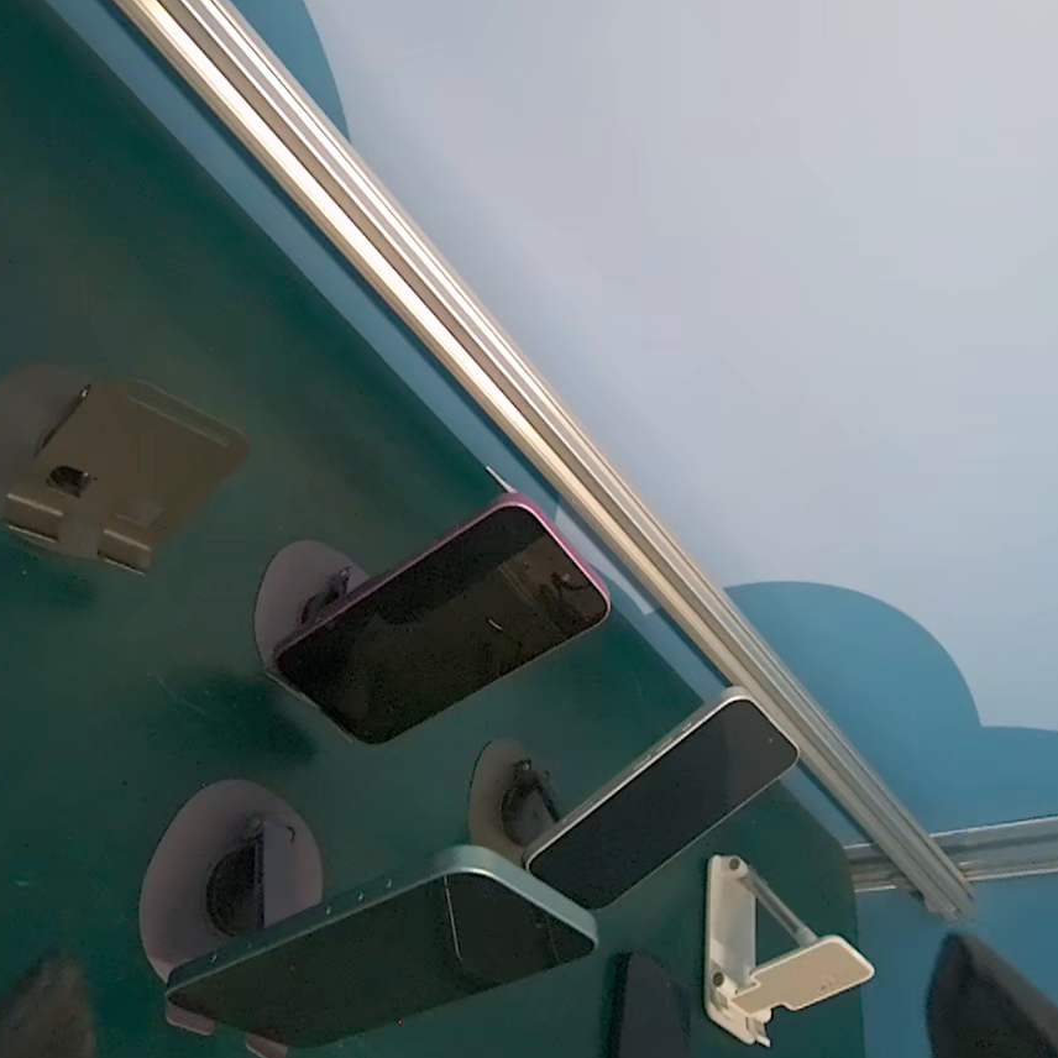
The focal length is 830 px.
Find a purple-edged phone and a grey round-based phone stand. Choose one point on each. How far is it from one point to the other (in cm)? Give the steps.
Purple-edged phone: pixel (493, 596), depth ≈ 34.2 cm
Grey round-based phone stand: pixel (230, 828), depth ≈ 35.7 cm
Offset in the image plane ≈ 14.7 cm
Depth offset = 35.7 - 34.2 = 1.5 cm
Straight-line distance = √(offset in the image plane² + depth offset²) = √(14.7² + 1.5²) = 14.8 cm
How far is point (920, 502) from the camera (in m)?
0.551
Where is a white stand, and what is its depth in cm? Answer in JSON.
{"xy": [823, 967], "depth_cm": 55.1}
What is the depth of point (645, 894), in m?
0.567
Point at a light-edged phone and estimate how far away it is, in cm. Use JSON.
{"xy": [444, 931], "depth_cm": 25.1}
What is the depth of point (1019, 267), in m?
0.434
